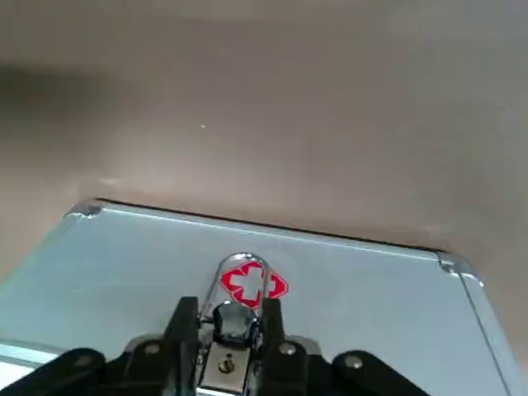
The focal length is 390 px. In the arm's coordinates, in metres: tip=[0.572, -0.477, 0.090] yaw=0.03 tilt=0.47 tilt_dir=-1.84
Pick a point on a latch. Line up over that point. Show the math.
Latch: pixel (231, 331)
Going straight down, the gripper lands at: (231, 318)
Gap right in the image ~ 0.002 m
Gap up in the image ~ 0.002 m
Image right, in the arm's axes = (cos(yaw), sin(yaw)) = (cos(0.03), sin(0.03)) = (1.000, 0.030)
Image up, in the arm's axes = (-sin(yaw), cos(yaw)) = (-0.030, 1.000)
Move = gap right * image right + gap up * image up = 0.002 * (1.000, 0.030) + 0.002 * (-0.030, 1.000) = (0.002, 0.002) m
Target = tip + move = (0.572, -0.477) + (0.002, 0.002) = (0.574, -0.475) m
Distance to move = sqrt(0.002**2 + 0.002**2) = 0.003 m
Lined up already (within 0.02 m)? 0.003 < 0.02, so yes
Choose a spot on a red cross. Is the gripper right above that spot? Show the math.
Red cross: pixel (252, 284)
Going straight down, the gripper lands at: (231, 318)
Gap right in the image ~ 0.004 m
Gap up in the image ~ -0.013 m (measured parallel to the ground, though from here the point appears above the landing spot)
Image right, in the arm's axes = (cos(yaw), sin(yaw)) = (cos(0.03), sin(0.03)) = (1.000, 0.030)
Image up, in the arm's axes = (-sin(yaw), cos(yaw)) = (-0.030, 1.000)
Move = gap right * image right + gap up * image up = 0.004 * (1.000, 0.030) + (-0.013) * (-0.030, 1.000) = (0.004, -0.013) m
Target = tip + move = (0.572, -0.477) + (0.004, -0.013) = (0.576, -0.490) m
Distance to move = sqrt(0.004**2 + (-0.013)**2) = 0.014 m
Lined up (within 0.02 m)? 0.014 < 0.02, so yes
